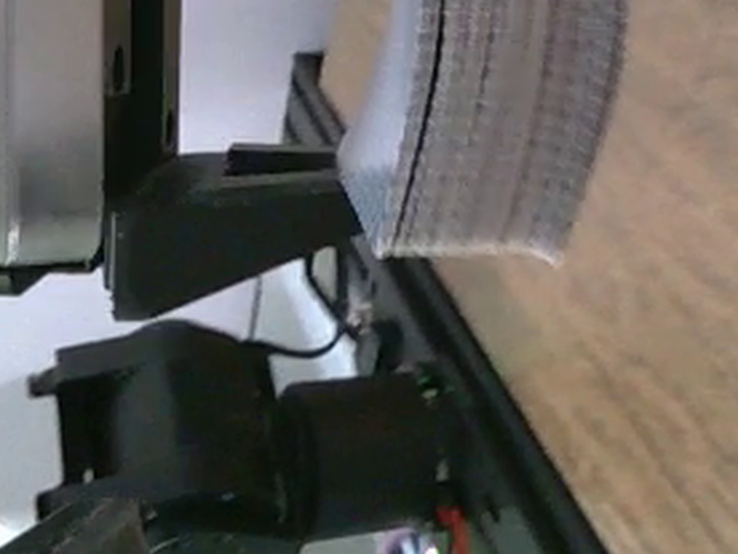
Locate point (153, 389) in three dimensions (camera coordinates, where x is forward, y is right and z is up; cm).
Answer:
(38.1, -7.3, -3.8)

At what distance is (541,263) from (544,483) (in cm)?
7.7

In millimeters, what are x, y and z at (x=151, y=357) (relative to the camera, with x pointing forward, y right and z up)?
(388, -76, -27)

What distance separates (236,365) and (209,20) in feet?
0.99

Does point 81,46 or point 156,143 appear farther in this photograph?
point 156,143

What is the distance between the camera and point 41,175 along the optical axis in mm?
125

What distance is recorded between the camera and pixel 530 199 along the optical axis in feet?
0.42

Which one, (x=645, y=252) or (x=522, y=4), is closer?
(x=522, y=4)

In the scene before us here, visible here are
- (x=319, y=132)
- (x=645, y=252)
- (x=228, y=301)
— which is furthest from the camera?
(x=228, y=301)

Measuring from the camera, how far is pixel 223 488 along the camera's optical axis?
1.204ft

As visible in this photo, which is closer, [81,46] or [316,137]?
[81,46]

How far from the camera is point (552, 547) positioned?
0.36m

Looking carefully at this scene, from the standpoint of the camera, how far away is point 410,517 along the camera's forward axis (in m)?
0.42

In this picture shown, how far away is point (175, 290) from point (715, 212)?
15.8cm

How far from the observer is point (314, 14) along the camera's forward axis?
0.64m

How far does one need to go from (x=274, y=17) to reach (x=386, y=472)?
33.2 centimetres

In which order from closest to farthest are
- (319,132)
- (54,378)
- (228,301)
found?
(54,378) → (319,132) → (228,301)

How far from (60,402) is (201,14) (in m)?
0.31

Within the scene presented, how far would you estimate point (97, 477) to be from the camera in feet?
1.21

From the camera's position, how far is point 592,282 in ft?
1.11

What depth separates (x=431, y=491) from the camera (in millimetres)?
419

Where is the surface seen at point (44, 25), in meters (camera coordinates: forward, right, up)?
(0.117, -0.035, 0.028)

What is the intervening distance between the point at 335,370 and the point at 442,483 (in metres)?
0.19
